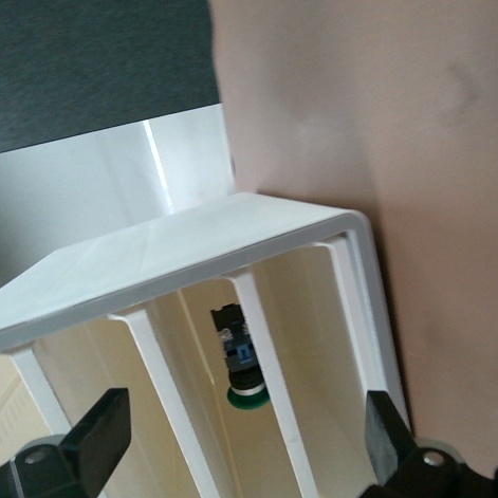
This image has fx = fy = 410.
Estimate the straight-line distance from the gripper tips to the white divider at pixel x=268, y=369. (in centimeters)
10.6 centimeters.
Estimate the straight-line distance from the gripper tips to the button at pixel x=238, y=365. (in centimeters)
13.8 centimeters.
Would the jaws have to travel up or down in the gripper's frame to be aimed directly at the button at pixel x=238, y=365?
Down.
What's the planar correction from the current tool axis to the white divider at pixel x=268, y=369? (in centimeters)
Right 0.7 centimeters, then down 2.0 centimeters.
